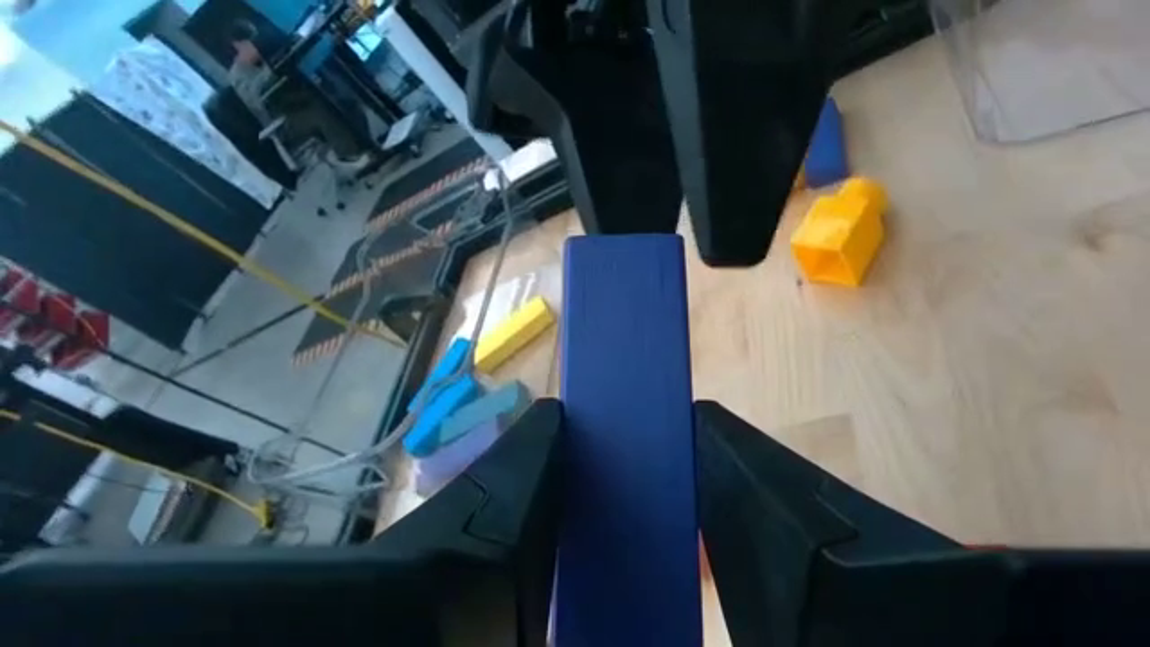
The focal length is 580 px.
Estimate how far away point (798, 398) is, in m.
0.30
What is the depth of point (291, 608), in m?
0.04
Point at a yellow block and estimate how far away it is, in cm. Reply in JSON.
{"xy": [532, 317], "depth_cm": 45.1}
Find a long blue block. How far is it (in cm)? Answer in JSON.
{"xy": [629, 602], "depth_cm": 9.0}
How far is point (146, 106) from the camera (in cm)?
415.4
